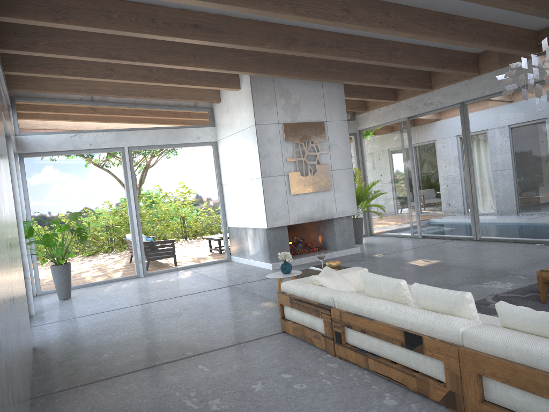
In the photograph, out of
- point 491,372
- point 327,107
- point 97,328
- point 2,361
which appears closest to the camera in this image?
point 2,361

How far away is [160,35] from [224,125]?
3.96 m

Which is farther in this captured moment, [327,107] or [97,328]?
[327,107]

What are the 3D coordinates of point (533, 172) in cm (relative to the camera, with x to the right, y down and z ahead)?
(446, -58, 821)

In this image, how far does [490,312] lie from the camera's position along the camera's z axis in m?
4.66

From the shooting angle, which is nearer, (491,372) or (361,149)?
(491,372)

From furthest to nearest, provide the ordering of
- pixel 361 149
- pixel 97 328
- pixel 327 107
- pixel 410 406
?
pixel 361 149, pixel 327 107, pixel 97 328, pixel 410 406

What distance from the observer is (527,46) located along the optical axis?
24.8ft

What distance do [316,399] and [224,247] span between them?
755 centimetres

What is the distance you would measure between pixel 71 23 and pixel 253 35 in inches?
94.3

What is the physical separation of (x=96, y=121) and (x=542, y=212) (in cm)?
844

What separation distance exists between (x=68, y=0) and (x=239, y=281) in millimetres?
4760

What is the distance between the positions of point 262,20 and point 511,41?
12.8 ft

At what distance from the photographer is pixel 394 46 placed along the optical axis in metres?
7.86

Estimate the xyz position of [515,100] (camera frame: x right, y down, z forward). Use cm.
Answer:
(423, -185, 834)

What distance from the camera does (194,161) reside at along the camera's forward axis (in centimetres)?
1037

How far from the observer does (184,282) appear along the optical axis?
8453 mm

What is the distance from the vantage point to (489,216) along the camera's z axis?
29.9 ft

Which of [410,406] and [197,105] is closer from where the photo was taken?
[410,406]

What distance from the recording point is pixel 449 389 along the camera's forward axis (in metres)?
2.85

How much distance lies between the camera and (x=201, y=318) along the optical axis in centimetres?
580

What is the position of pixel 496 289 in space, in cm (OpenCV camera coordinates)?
(258, 97, 552)

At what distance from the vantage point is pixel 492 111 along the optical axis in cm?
877
